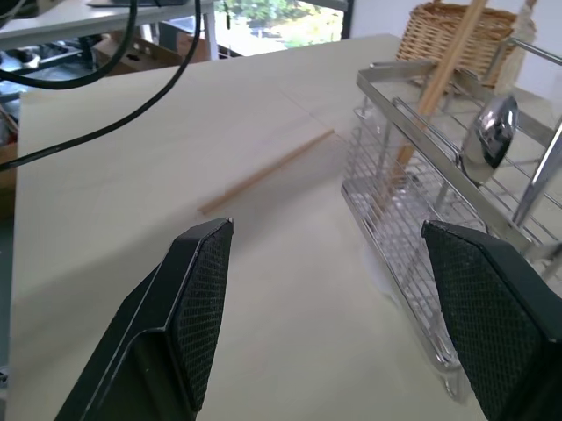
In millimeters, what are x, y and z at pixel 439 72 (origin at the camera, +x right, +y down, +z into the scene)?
(140, -118, 296)

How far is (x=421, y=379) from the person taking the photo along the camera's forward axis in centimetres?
23.4

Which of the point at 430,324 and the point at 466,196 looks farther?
the point at 430,324

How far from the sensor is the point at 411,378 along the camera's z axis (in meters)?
0.23

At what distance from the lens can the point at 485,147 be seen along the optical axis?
0.597ft

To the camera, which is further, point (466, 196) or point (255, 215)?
point (255, 215)

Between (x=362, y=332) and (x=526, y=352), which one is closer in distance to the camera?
(x=526, y=352)

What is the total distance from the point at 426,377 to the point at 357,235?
137 millimetres

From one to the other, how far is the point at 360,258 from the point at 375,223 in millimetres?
41

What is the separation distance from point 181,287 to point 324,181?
1.131ft

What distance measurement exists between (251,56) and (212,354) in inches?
28.56

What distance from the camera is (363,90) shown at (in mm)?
288

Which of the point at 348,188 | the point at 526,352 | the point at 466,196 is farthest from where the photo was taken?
the point at 348,188

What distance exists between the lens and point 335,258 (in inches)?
12.36

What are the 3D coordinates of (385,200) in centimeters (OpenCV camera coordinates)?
(9.9, -0.9, 31.9)

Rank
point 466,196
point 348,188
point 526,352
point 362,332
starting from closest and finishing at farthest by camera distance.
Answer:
1. point 526,352
2. point 466,196
3. point 362,332
4. point 348,188

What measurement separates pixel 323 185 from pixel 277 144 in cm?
10.2

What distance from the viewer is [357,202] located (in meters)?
0.36

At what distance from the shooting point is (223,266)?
0.297 ft

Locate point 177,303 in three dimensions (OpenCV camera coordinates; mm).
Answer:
(-18, 17, 61)

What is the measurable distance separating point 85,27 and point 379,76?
2.822 ft

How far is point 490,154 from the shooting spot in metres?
0.18

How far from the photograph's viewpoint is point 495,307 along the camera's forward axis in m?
0.07
